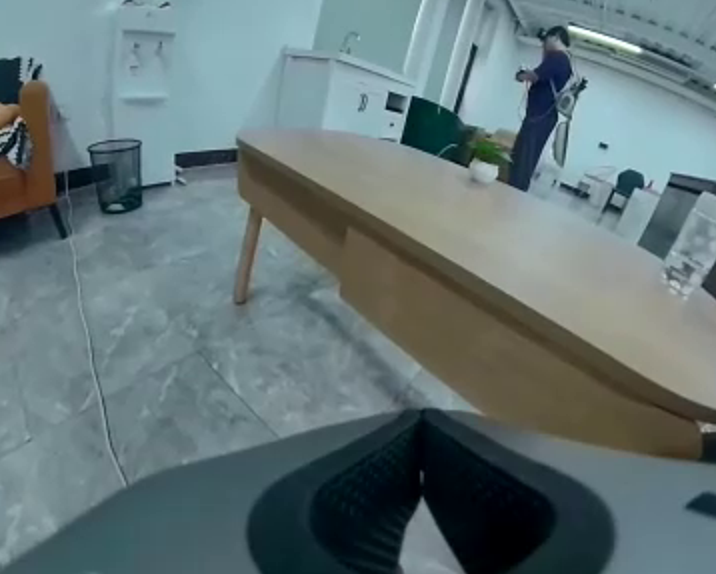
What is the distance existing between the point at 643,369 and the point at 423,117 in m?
2.994

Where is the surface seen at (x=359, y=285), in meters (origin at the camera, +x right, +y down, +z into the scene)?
(0.001, -0.002, 0.384)

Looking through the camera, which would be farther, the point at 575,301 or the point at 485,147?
the point at 485,147

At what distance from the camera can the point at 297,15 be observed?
5.241 feet

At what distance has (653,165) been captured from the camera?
10.598 ft

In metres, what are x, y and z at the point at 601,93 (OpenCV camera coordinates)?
(3.888, -3.239, 3.357)

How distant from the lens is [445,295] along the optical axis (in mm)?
279

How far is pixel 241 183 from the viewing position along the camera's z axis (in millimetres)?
601

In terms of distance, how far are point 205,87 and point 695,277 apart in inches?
86.14

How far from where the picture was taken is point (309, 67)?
5.378ft

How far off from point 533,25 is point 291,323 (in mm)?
6116

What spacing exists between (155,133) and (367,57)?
2.055 m

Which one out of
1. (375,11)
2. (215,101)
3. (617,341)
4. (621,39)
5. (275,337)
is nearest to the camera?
(617,341)

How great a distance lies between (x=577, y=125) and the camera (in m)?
3.831

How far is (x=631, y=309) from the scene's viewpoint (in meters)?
0.221

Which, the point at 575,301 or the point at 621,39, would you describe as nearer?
the point at 575,301

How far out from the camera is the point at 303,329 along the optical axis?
2.567 feet

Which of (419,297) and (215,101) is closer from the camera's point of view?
(419,297)

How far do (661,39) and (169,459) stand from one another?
580.5 centimetres

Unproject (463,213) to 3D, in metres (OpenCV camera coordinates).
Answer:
(0.132, -0.094, 0.358)

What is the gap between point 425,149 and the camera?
109.55 inches

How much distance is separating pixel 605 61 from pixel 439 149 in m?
3.914

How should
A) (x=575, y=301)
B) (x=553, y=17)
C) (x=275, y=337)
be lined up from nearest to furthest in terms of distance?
(x=575, y=301) < (x=275, y=337) < (x=553, y=17)
